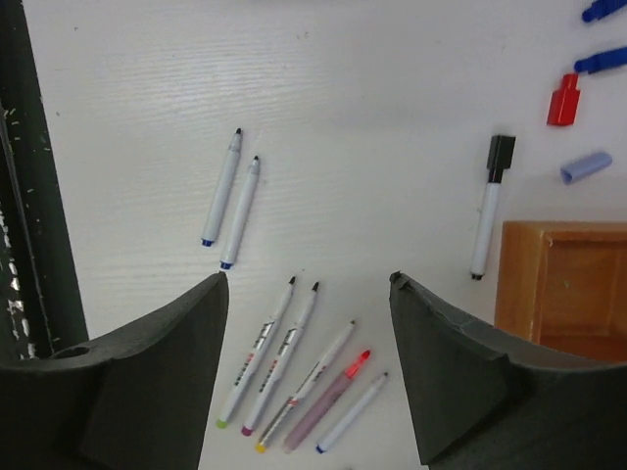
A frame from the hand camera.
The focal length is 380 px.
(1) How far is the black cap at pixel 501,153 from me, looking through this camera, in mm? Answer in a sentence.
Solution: The depth of the black cap at pixel 501,153 is 261 mm.
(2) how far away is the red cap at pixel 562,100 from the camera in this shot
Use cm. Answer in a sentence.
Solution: Relative to the camera, the red cap at pixel 562,100 sits at a depth of 25.7 cm.
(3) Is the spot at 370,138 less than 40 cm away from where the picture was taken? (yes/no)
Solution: yes
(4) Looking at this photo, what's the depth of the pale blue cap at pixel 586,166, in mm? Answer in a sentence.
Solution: Looking through the camera, the pale blue cap at pixel 586,166 is about 265 mm away.
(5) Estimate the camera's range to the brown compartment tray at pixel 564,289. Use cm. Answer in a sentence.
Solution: Relative to the camera, the brown compartment tray at pixel 564,289 sits at a depth of 28.2 cm.
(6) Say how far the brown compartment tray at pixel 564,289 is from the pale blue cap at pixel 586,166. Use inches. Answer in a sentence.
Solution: The straight-line distance between the brown compartment tray at pixel 564,289 and the pale blue cap at pixel 586,166 is 3.5 in.
